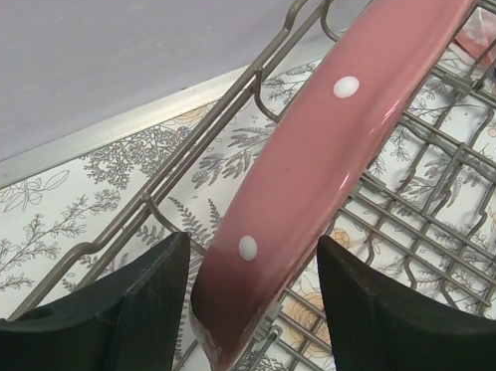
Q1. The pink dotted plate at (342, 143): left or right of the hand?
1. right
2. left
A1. 1. right

